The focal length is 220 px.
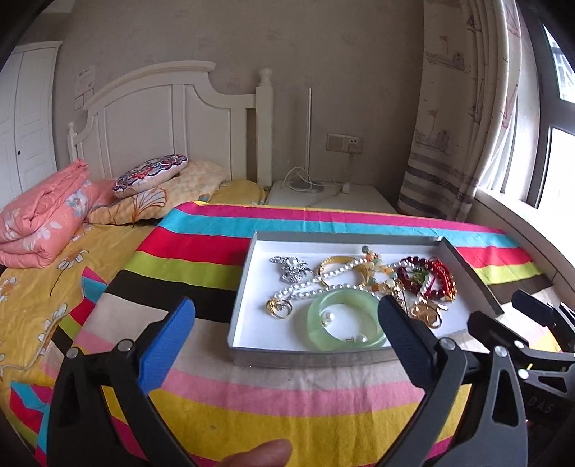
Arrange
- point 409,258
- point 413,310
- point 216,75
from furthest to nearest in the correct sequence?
point 216,75 → point 409,258 → point 413,310

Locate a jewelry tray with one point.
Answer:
[248, 272]

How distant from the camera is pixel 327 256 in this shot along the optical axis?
0.920 feet

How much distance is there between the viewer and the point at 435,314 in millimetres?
181

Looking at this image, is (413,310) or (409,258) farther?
(409,258)

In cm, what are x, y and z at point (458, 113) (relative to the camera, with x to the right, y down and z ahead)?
(62.4, -44.8, 52.8)

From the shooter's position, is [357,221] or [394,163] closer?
[357,221]

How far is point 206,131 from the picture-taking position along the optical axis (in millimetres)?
937

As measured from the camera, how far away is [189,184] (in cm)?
79.0

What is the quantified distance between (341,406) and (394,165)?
1121 mm

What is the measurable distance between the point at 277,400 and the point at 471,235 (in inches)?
18.88

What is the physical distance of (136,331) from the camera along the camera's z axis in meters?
0.169

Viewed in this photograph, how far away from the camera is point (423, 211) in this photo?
735 mm

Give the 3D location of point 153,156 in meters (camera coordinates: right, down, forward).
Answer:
(-0.728, -0.438, 0.998)

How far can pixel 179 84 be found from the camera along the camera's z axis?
2.646 feet

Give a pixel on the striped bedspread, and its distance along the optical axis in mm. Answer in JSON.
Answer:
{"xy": [201, 251], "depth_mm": 293}

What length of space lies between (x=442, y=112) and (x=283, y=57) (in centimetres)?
72.2

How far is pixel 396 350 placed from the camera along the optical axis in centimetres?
8.1

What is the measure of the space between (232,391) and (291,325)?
8.2cm
